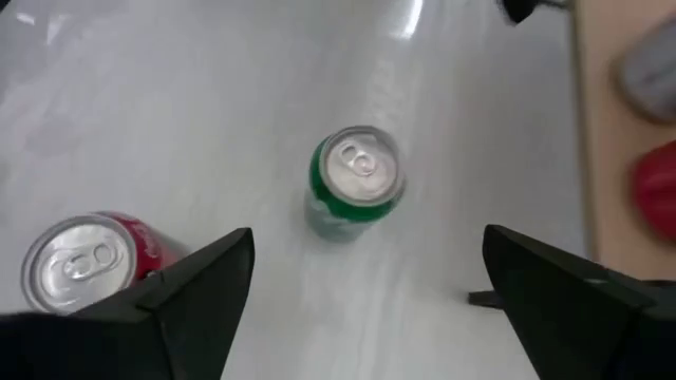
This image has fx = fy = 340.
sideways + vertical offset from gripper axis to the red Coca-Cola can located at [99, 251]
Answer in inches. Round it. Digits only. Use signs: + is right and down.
(-5, 1)

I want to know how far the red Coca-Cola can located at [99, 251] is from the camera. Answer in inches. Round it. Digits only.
7

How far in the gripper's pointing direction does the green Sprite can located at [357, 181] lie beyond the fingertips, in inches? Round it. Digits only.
4

